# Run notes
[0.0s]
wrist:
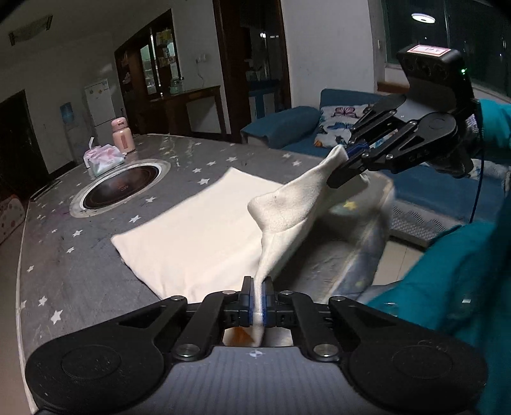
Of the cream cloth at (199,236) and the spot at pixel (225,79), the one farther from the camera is the spot at pixel (225,79).
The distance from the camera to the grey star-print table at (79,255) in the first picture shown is 33 cm.
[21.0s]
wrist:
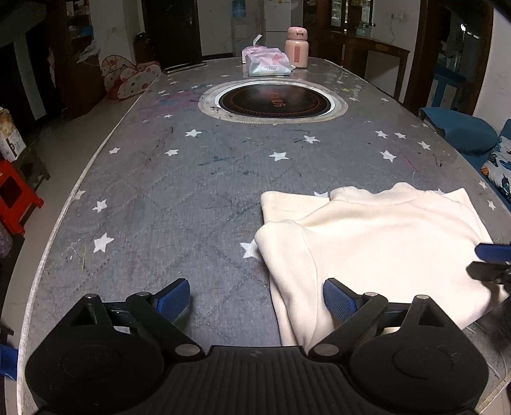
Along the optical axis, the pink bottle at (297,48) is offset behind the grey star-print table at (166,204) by 36 cm.
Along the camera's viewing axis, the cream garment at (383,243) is 18 cm out.
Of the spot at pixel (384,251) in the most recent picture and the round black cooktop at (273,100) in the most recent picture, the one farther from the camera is the round black cooktop at (273,100) in the most recent picture.
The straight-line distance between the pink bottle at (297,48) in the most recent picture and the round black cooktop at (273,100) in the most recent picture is 36 cm.
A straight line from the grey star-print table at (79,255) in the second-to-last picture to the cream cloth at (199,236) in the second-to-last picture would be 24 cm long.
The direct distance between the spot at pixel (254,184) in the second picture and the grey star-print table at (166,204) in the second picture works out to 10 cm.
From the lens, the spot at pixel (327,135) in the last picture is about 34 cm away.
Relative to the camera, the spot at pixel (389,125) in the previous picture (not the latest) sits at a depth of 22 cm.
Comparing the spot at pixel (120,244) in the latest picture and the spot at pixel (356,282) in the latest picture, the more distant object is the spot at pixel (120,244) in the latest picture.
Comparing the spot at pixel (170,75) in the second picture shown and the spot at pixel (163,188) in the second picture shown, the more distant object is the spot at pixel (170,75) in the second picture shown.
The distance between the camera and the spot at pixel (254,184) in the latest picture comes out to 26 cm.
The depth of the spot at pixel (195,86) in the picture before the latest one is 260 cm.
